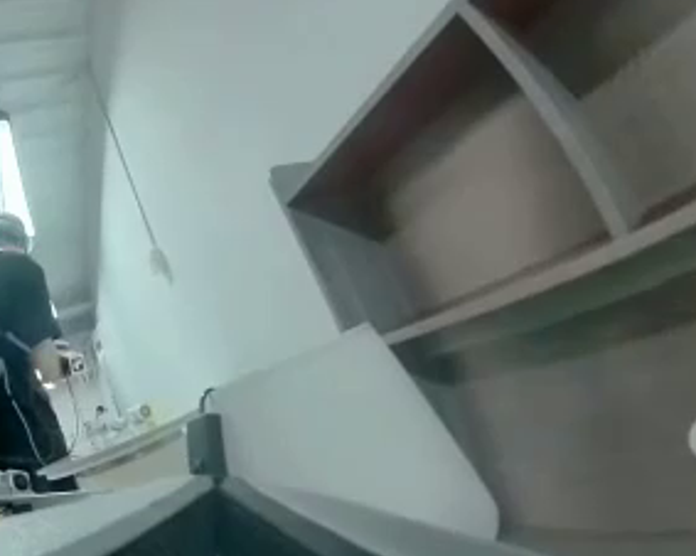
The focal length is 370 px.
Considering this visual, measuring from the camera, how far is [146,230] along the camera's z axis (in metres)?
1.351

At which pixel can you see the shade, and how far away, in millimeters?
[362, 419], 231 millimeters

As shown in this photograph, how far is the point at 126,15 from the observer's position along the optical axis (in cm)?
99.3

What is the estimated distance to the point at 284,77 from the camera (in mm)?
620

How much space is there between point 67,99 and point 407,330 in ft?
7.312

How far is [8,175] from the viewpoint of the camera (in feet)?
4.437

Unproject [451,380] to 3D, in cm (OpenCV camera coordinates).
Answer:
(14.9, 14.1, 53.4)

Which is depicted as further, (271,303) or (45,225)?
(45,225)

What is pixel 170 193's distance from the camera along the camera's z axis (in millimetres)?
1099

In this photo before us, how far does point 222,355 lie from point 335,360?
961 mm

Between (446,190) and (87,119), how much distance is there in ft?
6.907

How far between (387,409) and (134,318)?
199.3 cm

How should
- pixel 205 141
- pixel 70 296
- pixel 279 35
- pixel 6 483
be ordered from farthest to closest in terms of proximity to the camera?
pixel 70 296
pixel 205 141
pixel 279 35
pixel 6 483

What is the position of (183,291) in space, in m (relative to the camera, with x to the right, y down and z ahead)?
(-0.573, 0.047, 1.219)

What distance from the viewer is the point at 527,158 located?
39.7 centimetres

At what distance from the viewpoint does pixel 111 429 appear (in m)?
1.136

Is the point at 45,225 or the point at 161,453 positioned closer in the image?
the point at 161,453

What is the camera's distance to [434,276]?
51.8cm
